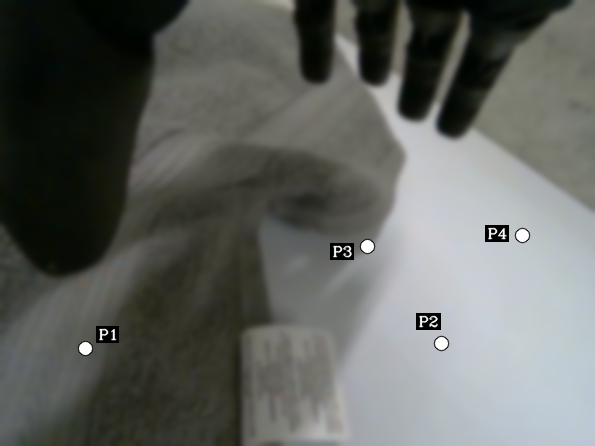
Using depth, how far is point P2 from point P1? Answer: My estimate is 18.5 cm.
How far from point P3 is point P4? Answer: Best guess: 22.5 cm.
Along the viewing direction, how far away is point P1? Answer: Close to 13.7 cm.
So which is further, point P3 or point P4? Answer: Looks like point P4.
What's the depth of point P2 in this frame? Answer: Close to 22.5 cm.
